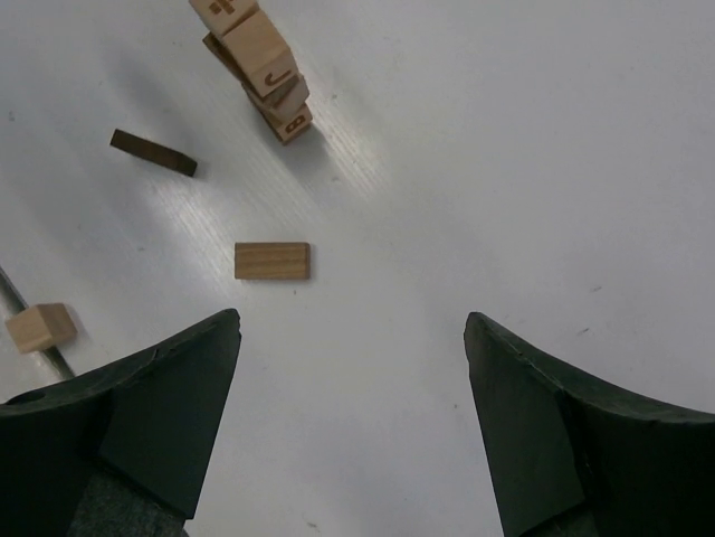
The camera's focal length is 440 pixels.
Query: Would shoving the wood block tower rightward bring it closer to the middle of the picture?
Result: Yes
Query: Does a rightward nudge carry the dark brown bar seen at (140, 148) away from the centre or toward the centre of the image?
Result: Toward the centre
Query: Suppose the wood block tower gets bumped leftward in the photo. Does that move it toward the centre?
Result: No
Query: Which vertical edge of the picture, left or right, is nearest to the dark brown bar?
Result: Left
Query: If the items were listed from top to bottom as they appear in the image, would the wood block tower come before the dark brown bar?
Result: Yes
